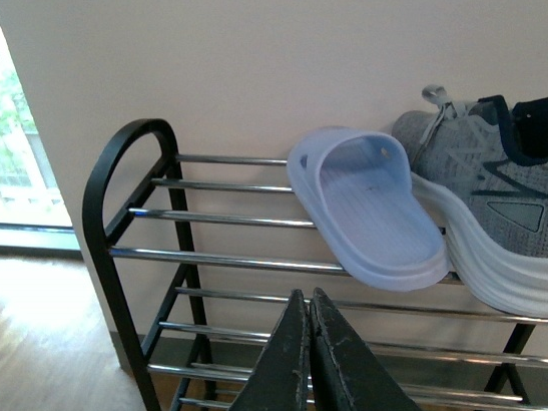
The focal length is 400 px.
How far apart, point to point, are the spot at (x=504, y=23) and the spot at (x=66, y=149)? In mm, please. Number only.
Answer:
544
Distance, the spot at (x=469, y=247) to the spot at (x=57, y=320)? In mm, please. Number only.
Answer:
1001
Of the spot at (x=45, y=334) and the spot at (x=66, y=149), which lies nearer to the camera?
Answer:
spot at (x=66, y=149)
